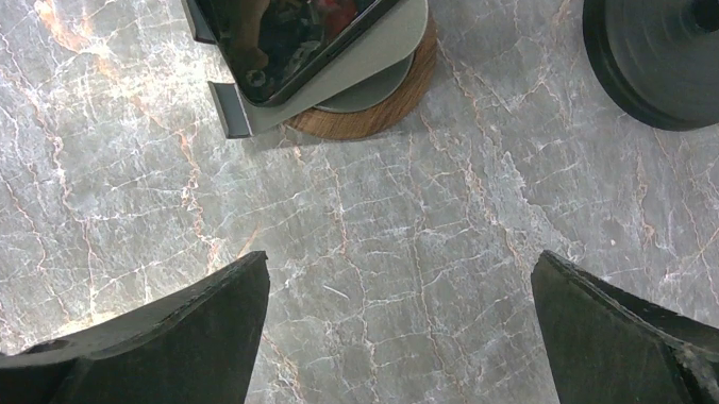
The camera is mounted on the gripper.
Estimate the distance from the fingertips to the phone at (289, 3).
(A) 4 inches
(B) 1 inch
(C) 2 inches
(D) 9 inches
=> A
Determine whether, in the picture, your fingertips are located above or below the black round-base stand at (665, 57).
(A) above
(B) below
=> B
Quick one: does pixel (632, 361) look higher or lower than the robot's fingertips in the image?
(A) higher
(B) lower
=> B
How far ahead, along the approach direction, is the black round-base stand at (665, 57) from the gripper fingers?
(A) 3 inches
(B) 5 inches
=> B
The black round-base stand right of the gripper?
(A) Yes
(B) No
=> A
